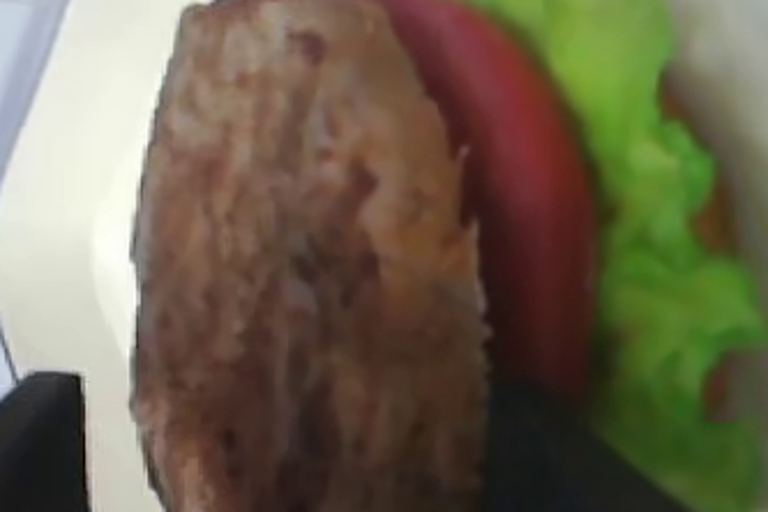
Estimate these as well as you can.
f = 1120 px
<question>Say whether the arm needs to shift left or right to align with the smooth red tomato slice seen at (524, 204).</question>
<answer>right</answer>
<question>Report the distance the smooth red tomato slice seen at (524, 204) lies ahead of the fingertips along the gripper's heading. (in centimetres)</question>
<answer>1.7</answer>
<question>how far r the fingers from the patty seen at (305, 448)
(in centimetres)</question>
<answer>0.5</answer>
